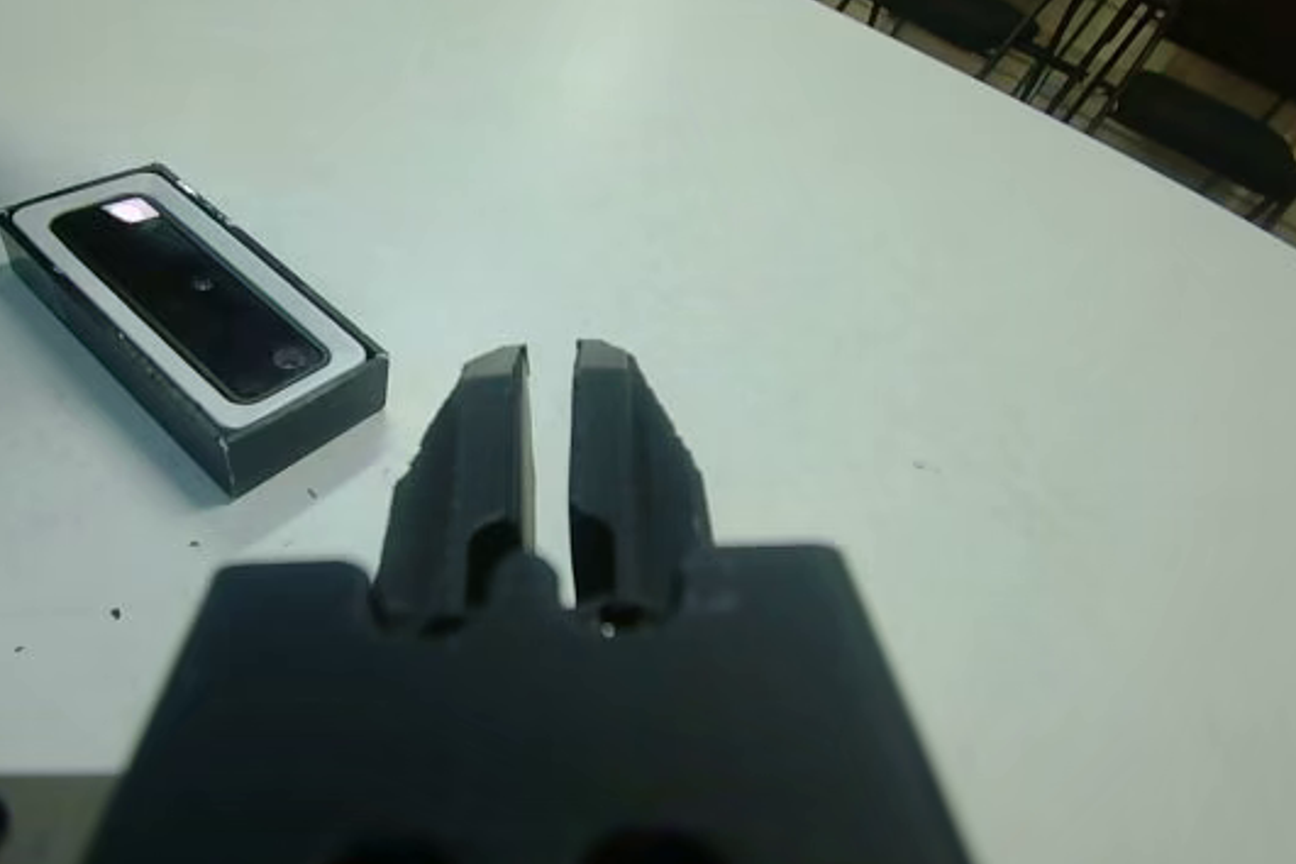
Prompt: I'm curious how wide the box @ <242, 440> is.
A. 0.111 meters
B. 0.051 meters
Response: B. 0.051 meters

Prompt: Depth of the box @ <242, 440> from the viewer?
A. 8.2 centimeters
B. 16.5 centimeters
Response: B. 16.5 centimeters

